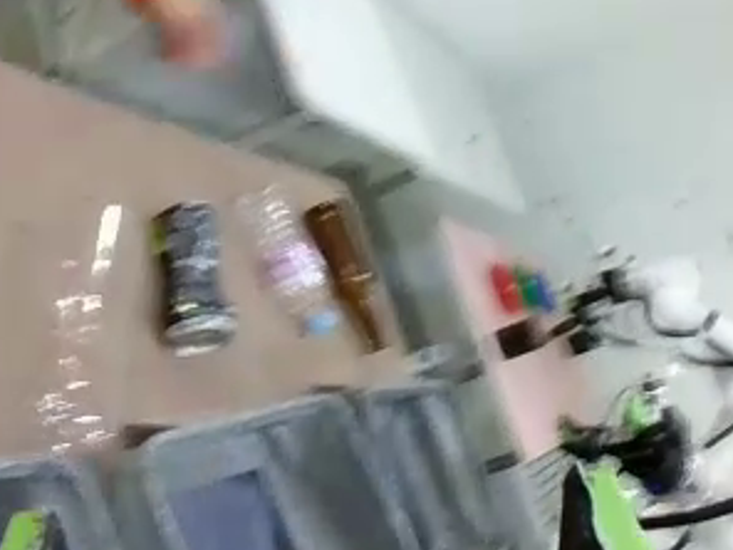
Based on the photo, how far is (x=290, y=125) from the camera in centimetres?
144.4

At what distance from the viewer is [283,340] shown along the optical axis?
93.7 centimetres

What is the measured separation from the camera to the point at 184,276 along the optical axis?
750 mm

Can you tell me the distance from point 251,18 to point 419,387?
2.345 ft

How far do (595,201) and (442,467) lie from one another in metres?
2.666

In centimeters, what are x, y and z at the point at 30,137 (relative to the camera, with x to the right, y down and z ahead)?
(-27.0, -11.2, 68.6)

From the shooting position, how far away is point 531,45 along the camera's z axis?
321.2 cm

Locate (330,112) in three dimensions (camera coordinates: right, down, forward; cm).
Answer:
(-5.6, -26.4, 144.6)

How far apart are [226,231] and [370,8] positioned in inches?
47.83

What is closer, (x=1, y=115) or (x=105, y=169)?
(x=1, y=115)

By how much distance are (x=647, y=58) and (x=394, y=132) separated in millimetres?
2124

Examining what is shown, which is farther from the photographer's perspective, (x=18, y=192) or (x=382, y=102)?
(x=382, y=102)

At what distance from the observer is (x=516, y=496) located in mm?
2045

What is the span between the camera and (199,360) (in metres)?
0.781

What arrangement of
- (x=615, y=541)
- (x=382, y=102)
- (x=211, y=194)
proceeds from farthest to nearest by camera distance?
1. (x=382, y=102)
2. (x=211, y=194)
3. (x=615, y=541)

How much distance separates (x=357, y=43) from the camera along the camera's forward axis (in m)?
1.754

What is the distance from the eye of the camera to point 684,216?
340.0 cm

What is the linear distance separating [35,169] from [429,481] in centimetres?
63.0

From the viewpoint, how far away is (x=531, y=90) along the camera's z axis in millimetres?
3632

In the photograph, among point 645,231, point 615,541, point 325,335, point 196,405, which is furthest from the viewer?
point 645,231

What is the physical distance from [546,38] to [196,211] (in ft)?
8.805

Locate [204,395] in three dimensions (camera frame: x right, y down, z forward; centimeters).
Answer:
(-14.0, 10.4, 76.4)

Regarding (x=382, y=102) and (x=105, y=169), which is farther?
(x=382, y=102)
